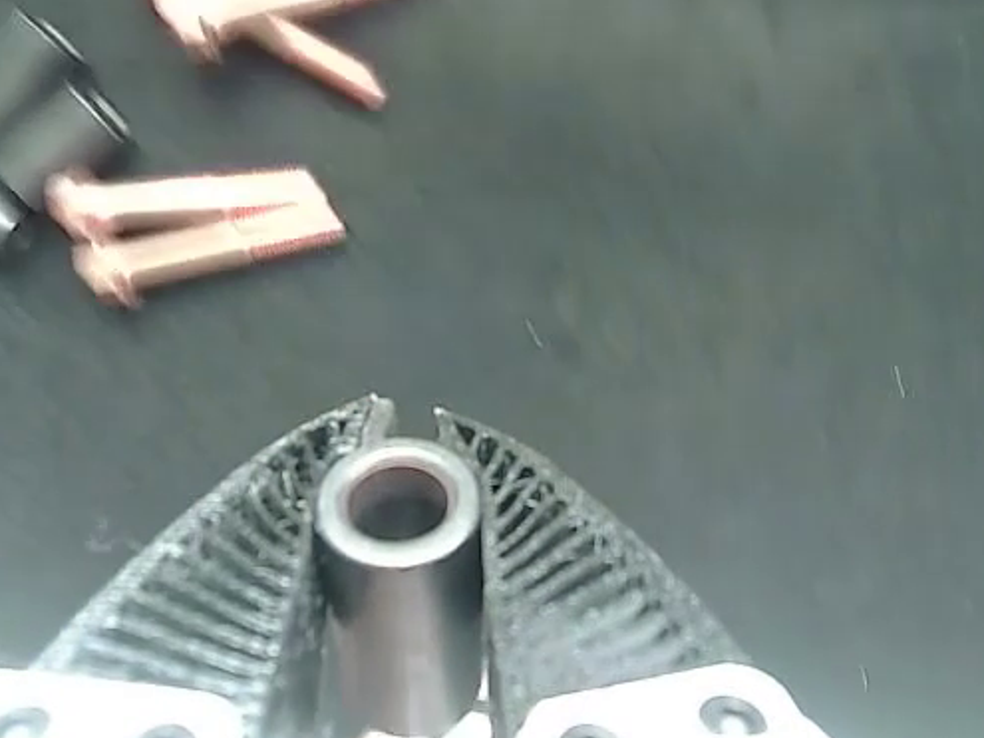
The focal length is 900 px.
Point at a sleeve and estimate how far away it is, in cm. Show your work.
Position in the image: (400, 591)
Edge pixels: (394, 438), (404, 734)
Size in pixels = √((404 - 394)² + (734 - 438)²) = 296 px
Actual size ≈ 3.6 cm
Distance = focal length × actual size / size in pixels = 900 × 3.6 / 296 = 10.9 cm
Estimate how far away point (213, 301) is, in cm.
27.8
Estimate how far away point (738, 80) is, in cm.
26.0
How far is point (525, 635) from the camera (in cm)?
8.9
